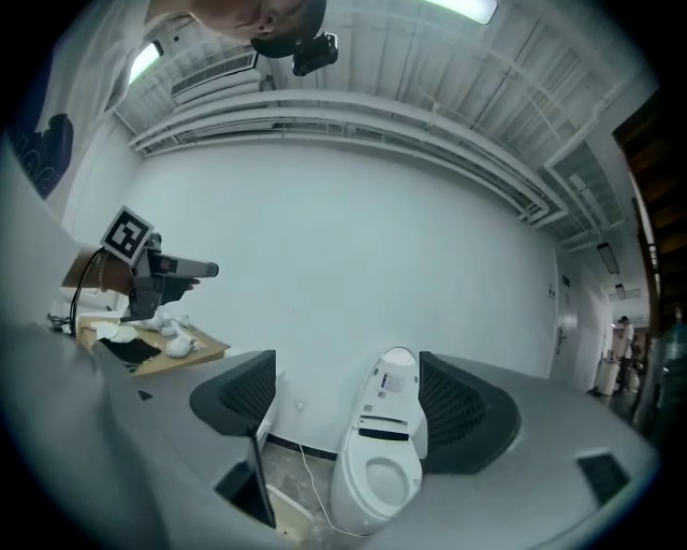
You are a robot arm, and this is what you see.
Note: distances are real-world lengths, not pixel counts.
**Work out how far the spot at <424, 194> is from the spot at <239, 167>. Roughly is fine.**
I get 1.7 m.

**What's the z-distance of the spot at <239, 167> from the camera? Roughly is fine.**
The spot at <239, 167> sits about 1.2 m away.

**Give me the depth of the spot at <339, 140>. Roughly is fine.**
Roughly 1.2 m.

**Depth to the spot at <490, 297>, please. Roughly is fine.**
About 1.0 m from the camera.

**whether the spot at <370, 324> is farther from the viewer than the spot at <424, 194>
Yes or no?**
no

**Is the spot at <369, 167> less than 0.5 m from the camera? Yes or no?**
no

